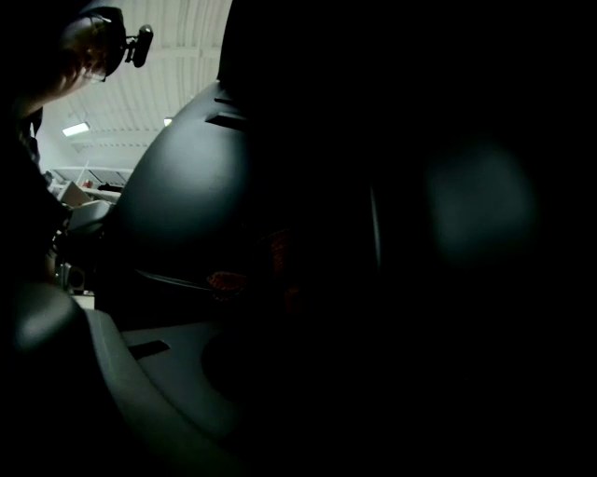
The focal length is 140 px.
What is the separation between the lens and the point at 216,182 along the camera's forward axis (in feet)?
0.41

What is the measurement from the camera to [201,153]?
0.399 feet

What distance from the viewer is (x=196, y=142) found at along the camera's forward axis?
0.12 meters

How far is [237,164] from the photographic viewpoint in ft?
0.44

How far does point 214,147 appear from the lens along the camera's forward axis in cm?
12.9

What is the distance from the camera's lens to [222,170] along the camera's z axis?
129mm
